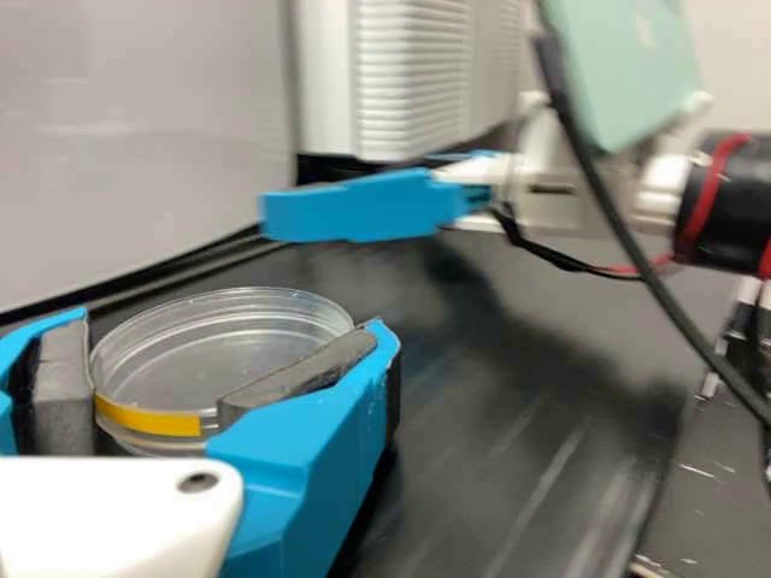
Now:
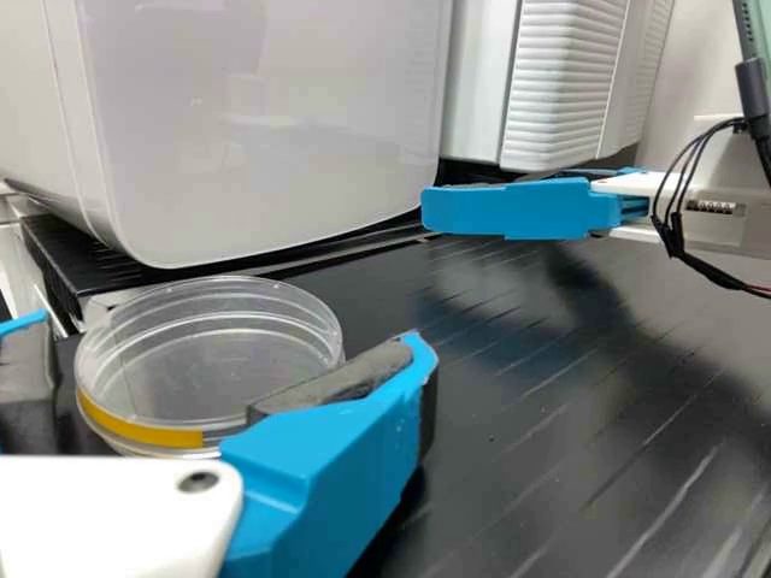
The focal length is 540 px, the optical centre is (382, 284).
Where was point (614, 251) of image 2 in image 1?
[480, 236]
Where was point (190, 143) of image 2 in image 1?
out of view
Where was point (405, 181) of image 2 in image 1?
[255, 185]
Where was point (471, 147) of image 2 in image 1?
[327, 141]
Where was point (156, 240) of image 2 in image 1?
out of view
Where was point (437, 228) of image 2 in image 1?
[282, 237]
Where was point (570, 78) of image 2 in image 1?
[417, 61]
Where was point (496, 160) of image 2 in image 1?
[354, 152]
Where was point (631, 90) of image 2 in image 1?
[489, 68]
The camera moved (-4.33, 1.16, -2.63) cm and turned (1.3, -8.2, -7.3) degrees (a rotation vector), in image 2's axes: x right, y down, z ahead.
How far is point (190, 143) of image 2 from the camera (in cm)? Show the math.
In image 1: out of view, so can't triangulate
Depth ≈ 27.8 cm
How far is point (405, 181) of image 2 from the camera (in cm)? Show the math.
In image 1: (255, 185)
Lens distortion: small
Corrected for the turn = (255, 185) rotated by (-1.3, 8.2, 7.3) degrees = (347, 189)
Parallax in x = 347 − 405 = -58 px
Pixels from centre = 347 − 382 = -35 px
Depth = (focal length × move right − pixels from centre × move ahead) / parallax = (540 × (-4.33) − (-35) × (-2.63)) / (-58) = (-2338.2 − 92.05) / (-58) = -2430.25 / (-58) = 41.9 cm
